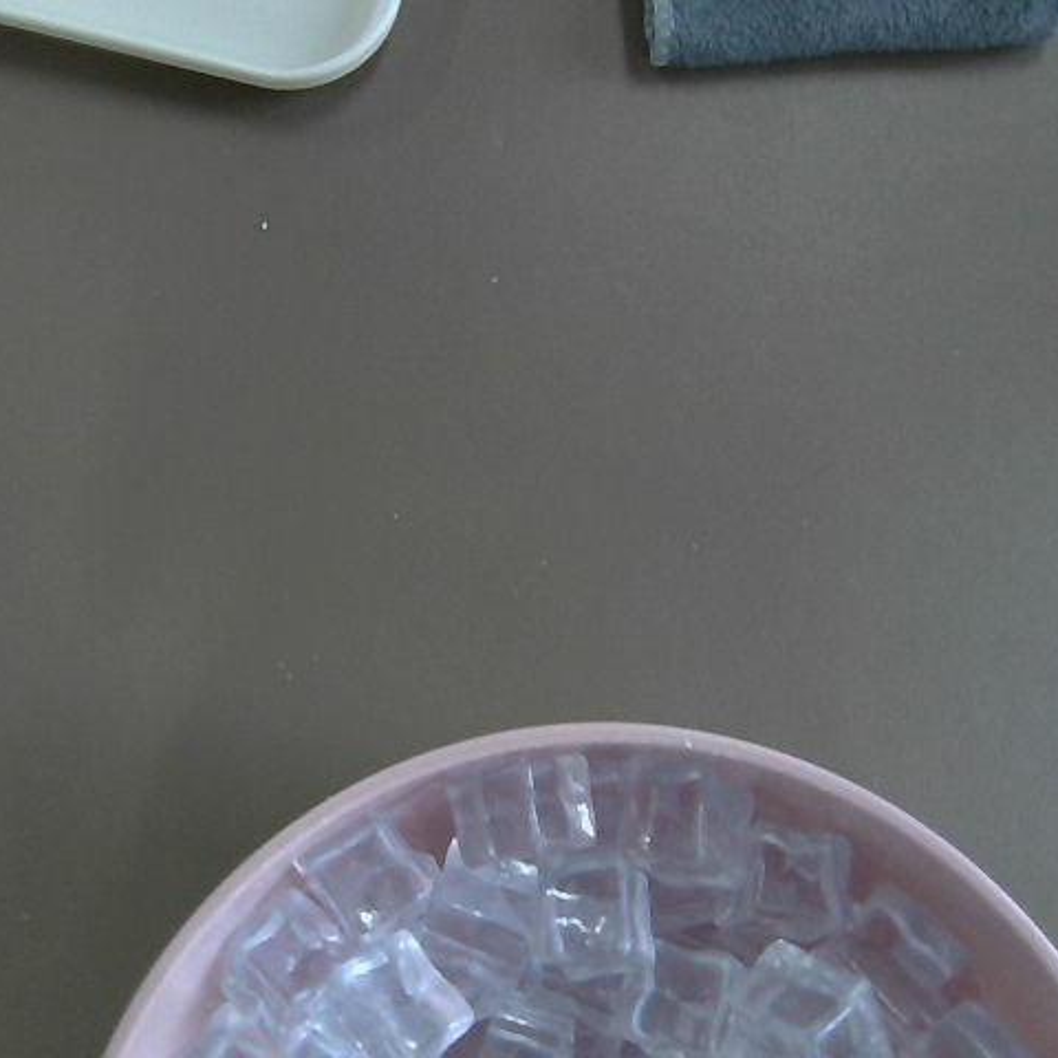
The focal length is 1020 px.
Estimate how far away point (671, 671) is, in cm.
28.8
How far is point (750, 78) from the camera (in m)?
0.31
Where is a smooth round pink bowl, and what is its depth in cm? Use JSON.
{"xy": [1023, 979], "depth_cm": 19.3}
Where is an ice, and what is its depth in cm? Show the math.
Position in the image: (366, 880)
Edge pixels: (323, 905), (423, 855)
Size in pixels = √((423 − 323)² + (905 − 855)²) = 112 px
Actual size ≈ 2.4 cm
Depth = focal length × actual size ÷ size in pixels = 1020 × 2.4 ÷ 112 = 21.9 cm
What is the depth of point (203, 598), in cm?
29.6
